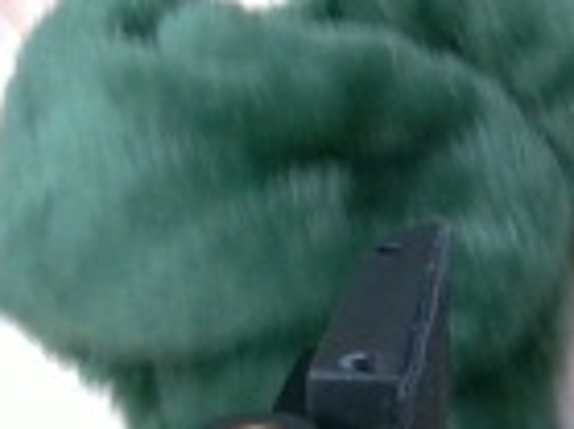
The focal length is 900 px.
From the lens, point (332, 183) is about 12.4 centimetres away.
When point (39, 381) and point (332, 191) are compared by distance to the camera, the closer is point (332, 191).
The depth of point (192, 80) is 12.1 centimetres.
The 3D distance between point (332, 183) and point (192, 80) comes to 2.2 centimetres.
